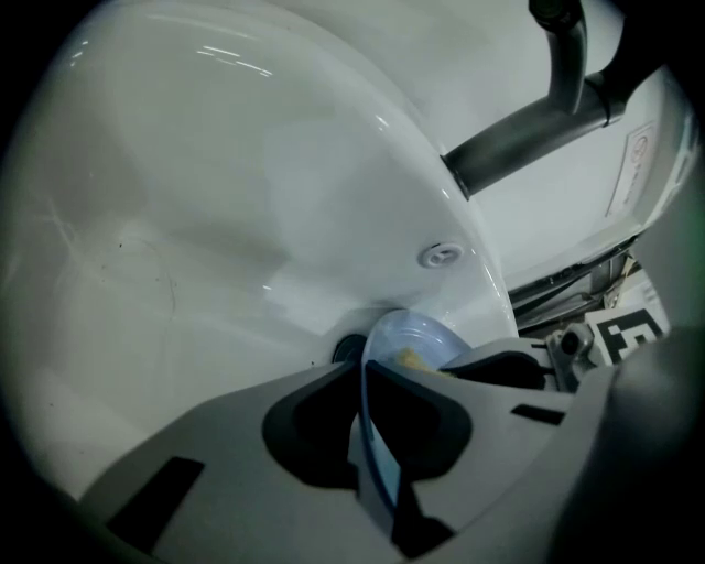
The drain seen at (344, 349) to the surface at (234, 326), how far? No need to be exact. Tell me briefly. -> Around 0.09 meters, point to point.
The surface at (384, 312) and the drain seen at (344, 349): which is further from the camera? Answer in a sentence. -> The surface at (384, 312) is deeper.
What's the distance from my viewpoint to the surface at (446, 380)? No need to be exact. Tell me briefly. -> About 0.07 meters.
